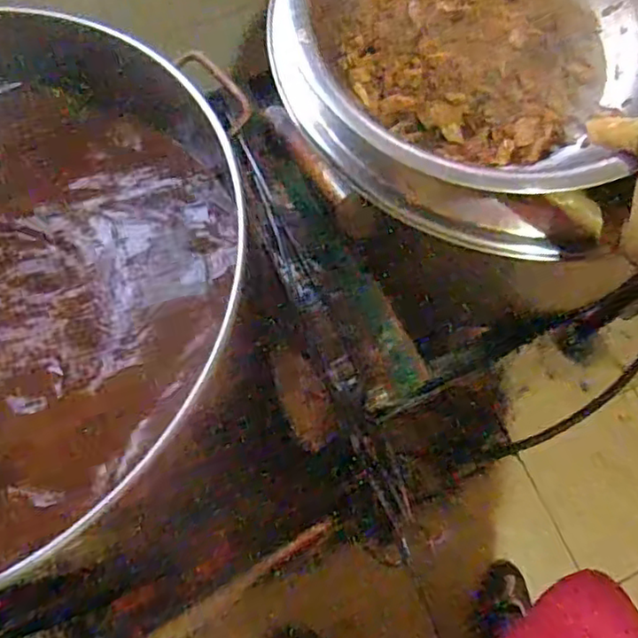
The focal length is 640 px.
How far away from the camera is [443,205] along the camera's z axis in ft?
1.81

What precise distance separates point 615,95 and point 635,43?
48 millimetres

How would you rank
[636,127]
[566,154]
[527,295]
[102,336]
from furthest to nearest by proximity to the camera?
[527,295]
[102,336]
[566,154]
[636,127]

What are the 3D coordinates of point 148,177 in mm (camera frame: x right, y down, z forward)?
(-187, -159, 714)

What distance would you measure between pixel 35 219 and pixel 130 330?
6.48 inches

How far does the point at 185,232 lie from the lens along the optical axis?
0.68 meters

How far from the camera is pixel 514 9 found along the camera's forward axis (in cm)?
51.6

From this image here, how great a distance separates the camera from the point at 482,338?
0.78 m

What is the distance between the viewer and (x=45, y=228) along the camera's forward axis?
695 mm

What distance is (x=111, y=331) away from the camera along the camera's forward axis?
2.181ft

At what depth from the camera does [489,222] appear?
1.769 feet

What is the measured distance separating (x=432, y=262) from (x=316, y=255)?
14.7 cm

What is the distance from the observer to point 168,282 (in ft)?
2.21

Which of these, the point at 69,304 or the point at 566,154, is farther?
the point at 69,304

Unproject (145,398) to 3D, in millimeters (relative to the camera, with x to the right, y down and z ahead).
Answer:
(-162, 71, 644)

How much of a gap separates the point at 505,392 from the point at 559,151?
36.1 centimetres

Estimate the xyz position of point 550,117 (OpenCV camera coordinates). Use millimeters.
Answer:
(197, -171, 511)

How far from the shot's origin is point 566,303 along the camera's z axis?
70.6 centimetres

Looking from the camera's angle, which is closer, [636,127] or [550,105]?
[636,127]

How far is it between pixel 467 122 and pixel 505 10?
0.11 meters

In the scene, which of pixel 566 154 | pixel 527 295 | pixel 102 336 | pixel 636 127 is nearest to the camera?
pixel 636 127

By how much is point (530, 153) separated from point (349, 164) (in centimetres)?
15.8
